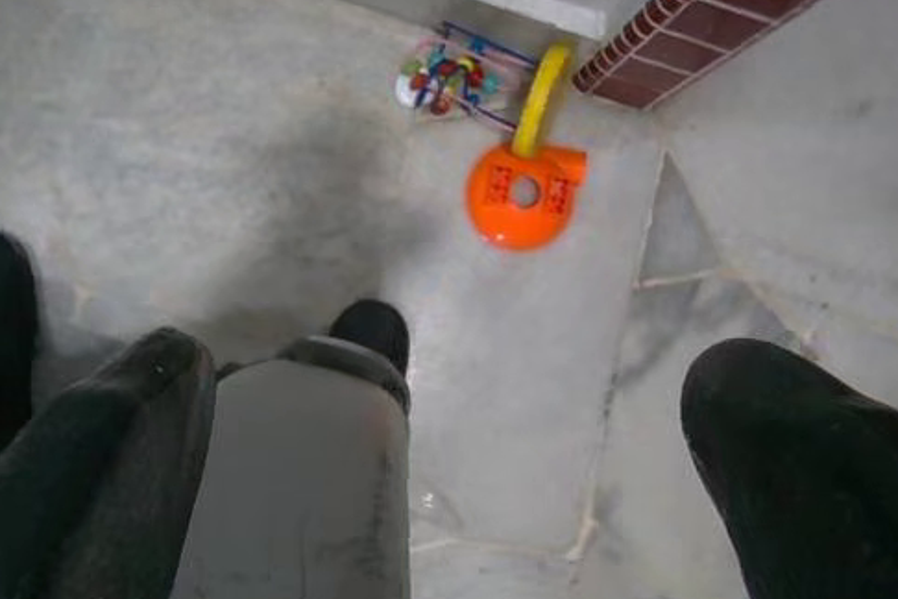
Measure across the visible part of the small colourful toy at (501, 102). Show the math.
Real size ≈ 17.5 cm
Edge pixels: (454, 24), (570, 215)
Apparent size = √((570 - 454)² + (215 - 24)²) = 223 px
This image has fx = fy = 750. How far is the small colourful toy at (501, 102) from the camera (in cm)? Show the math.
Distance from the camera = focal length · real size / apparent size = 750 · 17.5 / 223 = 58.9 cm
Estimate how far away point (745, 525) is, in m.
0.085
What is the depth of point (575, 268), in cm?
62.2
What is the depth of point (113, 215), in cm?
61.7
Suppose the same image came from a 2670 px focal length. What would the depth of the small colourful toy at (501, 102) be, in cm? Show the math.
Distance from the camera = focal length · real size / apparent size = 2670 · 17.5 / 223 = 209.5 cm
